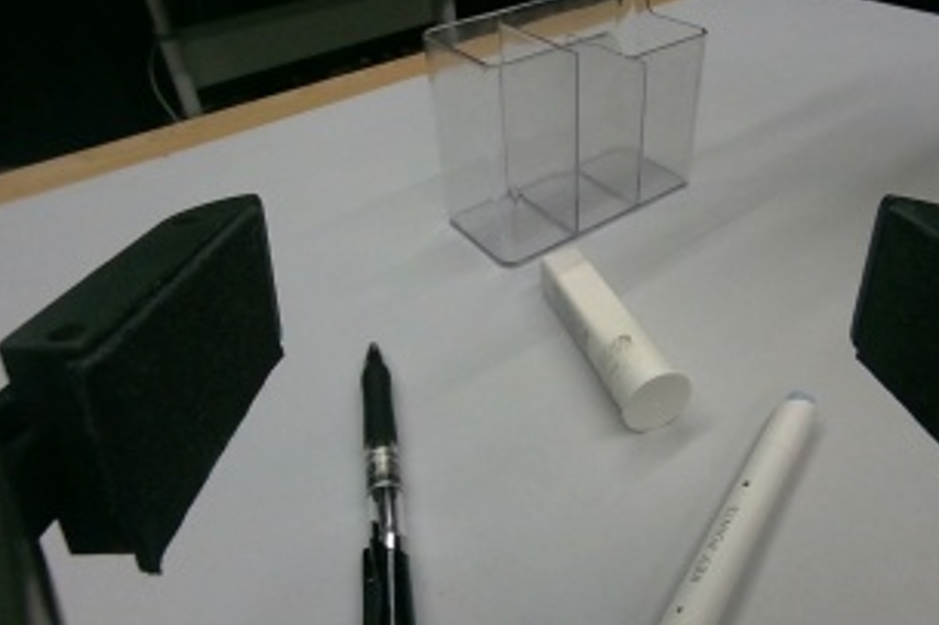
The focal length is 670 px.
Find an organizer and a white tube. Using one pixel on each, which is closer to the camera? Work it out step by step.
Organizer: pixel (568, 72), depth: about 28.7 cm
White tube: pixel (648, 386), depth: about 23.0 cm
Depths: 23.0 < 28.7
Answer: white tube
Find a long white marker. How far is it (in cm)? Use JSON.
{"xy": [712, 577], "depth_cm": 18.5}
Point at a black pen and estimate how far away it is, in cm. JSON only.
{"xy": [386, 568], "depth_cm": 19.6}
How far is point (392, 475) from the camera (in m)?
0.22
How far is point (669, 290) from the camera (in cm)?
30.6
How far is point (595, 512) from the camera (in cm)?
21.7
